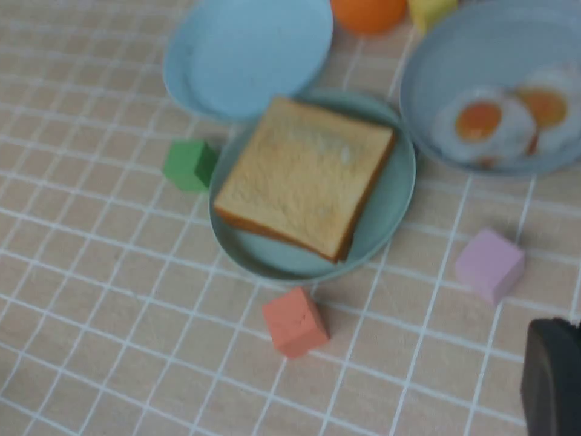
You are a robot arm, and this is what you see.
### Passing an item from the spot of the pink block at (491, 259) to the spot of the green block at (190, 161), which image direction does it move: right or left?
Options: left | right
left

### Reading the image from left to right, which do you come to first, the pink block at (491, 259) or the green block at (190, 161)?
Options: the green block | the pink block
the green block

